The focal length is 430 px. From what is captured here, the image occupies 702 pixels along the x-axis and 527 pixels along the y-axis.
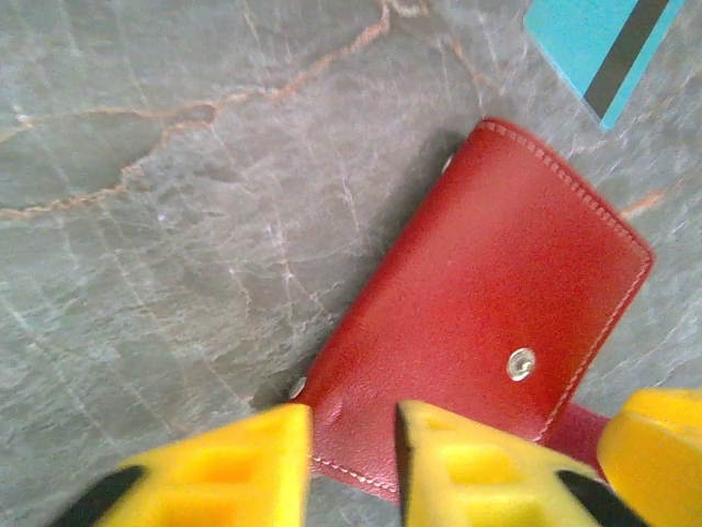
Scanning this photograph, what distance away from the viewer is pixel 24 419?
3.68 inches

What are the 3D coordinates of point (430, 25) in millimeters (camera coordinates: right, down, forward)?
(23, -66, 119)

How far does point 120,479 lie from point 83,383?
0.043m

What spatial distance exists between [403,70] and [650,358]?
0.165 meters

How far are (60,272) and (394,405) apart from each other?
0.085m

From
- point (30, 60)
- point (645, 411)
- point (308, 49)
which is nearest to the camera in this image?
point (30, 60)

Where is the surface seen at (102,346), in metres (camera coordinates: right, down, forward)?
(-0.055, 0.019, 0.098)

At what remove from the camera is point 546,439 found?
132mm

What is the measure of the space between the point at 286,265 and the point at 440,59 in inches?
2.85

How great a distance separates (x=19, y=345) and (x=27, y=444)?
23mm

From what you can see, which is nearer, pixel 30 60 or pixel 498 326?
pixel 30 60

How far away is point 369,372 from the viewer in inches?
4.34

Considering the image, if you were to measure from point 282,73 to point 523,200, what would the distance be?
0.233 feet

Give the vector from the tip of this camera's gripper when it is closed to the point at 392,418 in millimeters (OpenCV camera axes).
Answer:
(11, 6, 20)

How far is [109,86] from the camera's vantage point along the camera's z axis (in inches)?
3.56

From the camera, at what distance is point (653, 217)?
17.2 centimetres

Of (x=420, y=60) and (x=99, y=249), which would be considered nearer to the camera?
(x=99, y=249)

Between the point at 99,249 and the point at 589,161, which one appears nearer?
the point at 99,249

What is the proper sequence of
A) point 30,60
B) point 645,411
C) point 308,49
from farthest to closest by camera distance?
point 645,411
point 308,49
point 30,60

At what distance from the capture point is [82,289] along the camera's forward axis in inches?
3.71

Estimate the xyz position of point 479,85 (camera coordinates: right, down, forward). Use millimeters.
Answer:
(40, -54, 128)

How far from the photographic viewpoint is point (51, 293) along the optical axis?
3.61 inches

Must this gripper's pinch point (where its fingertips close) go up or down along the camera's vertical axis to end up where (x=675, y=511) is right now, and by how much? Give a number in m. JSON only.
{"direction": "down", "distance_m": 0.020}

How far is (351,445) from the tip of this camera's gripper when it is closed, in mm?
22

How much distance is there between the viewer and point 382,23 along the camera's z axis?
11.3 centimetres

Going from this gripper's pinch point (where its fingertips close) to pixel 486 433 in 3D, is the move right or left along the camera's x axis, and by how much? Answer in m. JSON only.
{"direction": "right", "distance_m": 0.023}

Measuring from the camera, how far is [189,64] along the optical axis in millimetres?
96
